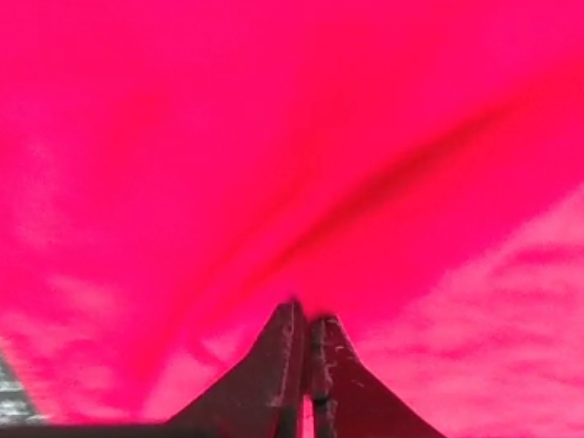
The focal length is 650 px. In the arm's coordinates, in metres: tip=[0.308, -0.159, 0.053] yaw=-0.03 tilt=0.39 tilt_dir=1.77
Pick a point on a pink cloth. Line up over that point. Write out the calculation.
Pink cloth: at (495, 97)
Spot straight below the gripper: (327, 237)
Gap right in the image ≈ 0.042 m
Gap up in the image ≈ 0.043 m
Image right, in the arm's axes = (cos(yaw), sin(yaw)) = (cos(-0.03), sin(-0.03)) = (1.000, -0.030)
Image up, in the arm's axes = (-sin(yaw), cos(yaw)) = (0.030, 1.000)
Move = gap right × image right + gap up × image up = 0.042 × (1.000, -0.030) + 0.043 × (0.030, 1.000) = (0.043, 0.042) m
New position = tip + move = (0.308, -0.159) + (0.043, 0.042) = (0.351, -0.117) m
Distance to move = √(0.043² + 0.042²) = 0.060 m
Already lined up (within 0.02 m)? 0.060 ≥ 0.02, so no
